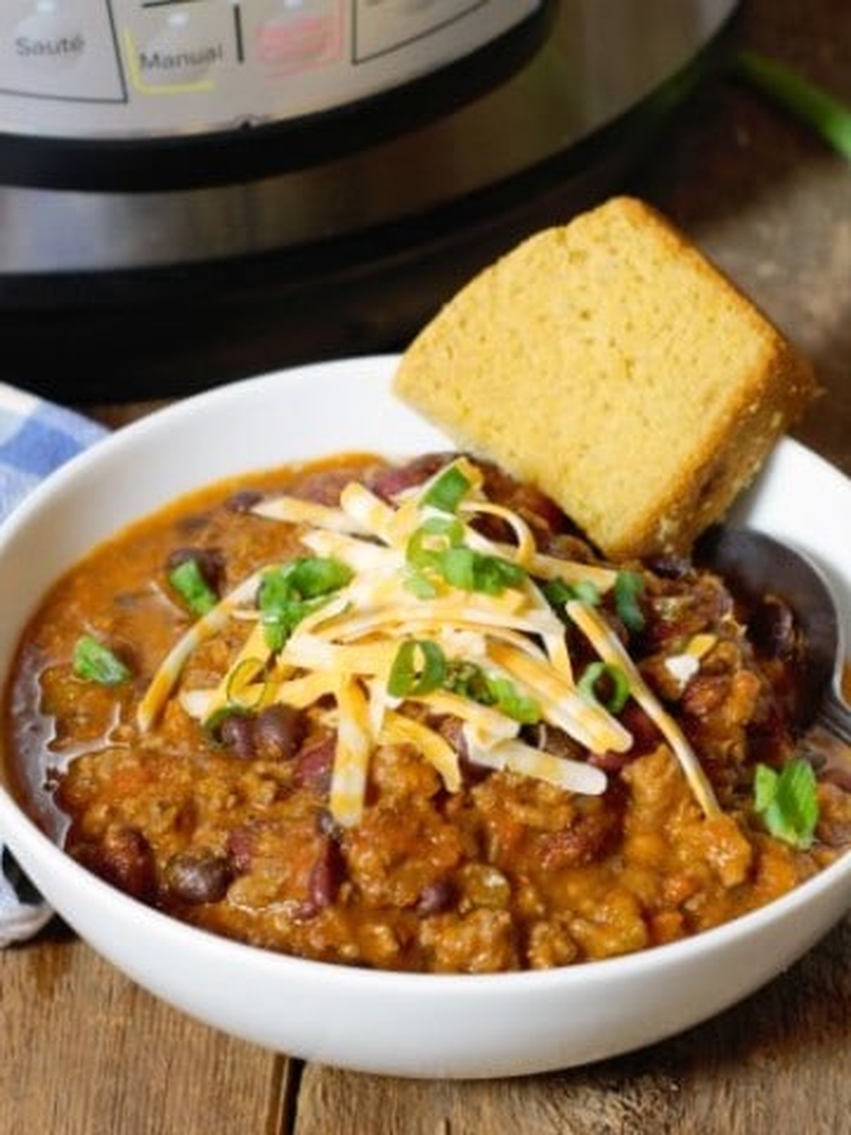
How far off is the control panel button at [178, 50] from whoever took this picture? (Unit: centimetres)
60.0
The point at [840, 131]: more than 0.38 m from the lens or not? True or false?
true
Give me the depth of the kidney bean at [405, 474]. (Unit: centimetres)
57.4
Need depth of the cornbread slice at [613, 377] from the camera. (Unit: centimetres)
59.0
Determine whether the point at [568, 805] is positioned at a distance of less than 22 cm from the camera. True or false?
false
